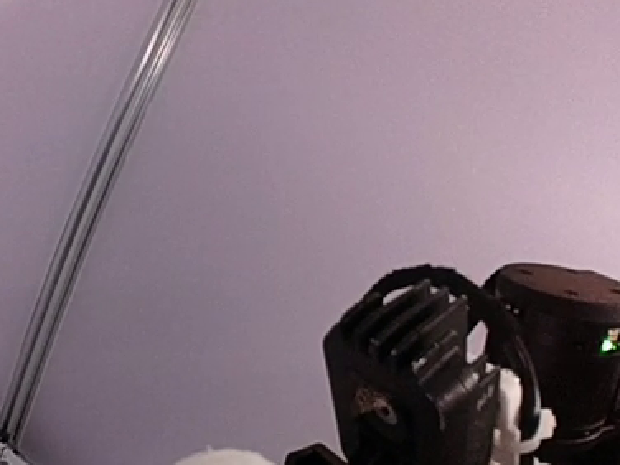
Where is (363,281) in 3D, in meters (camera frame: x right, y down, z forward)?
(0.062, 0.056, 0.648)

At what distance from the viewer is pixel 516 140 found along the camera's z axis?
0.621 metres

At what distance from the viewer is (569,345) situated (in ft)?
0.591

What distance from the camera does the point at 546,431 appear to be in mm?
121

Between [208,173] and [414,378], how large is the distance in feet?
2.052

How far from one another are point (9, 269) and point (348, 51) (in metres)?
0.505

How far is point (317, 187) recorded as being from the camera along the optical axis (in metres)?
0.668

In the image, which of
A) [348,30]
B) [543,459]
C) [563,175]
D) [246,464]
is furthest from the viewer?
[348,30]

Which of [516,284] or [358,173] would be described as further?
[358,173]

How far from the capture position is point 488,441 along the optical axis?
0.118 meters

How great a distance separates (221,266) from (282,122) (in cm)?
19.2

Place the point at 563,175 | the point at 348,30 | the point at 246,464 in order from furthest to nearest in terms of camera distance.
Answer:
the point at 348,30
the point at 563,175
the point at 246,464

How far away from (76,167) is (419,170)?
0.432 meters

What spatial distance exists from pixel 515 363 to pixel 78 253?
70.1 centimetres

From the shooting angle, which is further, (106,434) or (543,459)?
(106,434)

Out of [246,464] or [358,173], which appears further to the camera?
[358,173]

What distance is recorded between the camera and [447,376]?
0.101 metres

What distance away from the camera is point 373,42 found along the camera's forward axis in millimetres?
666

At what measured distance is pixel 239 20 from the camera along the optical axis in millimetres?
706

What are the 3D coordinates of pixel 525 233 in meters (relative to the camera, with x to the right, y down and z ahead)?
(0.246, -0.001, 0.612)

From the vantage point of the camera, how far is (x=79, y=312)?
2.380 feet

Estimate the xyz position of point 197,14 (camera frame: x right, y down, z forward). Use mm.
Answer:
(-147, -301, 722)

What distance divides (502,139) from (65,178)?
1.775 feet
